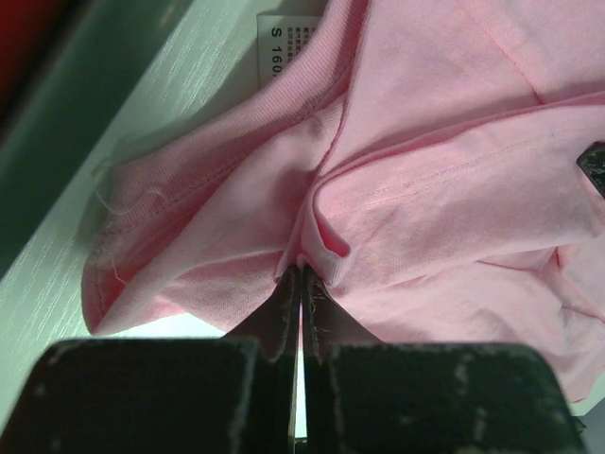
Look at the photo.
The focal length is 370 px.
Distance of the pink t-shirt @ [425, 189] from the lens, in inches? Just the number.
6.0
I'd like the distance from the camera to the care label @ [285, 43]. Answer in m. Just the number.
0.106
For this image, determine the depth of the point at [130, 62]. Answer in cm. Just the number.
9.5
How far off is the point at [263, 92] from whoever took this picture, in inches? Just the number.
4.2
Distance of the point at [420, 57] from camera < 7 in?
yes
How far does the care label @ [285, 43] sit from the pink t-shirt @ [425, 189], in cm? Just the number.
8.0
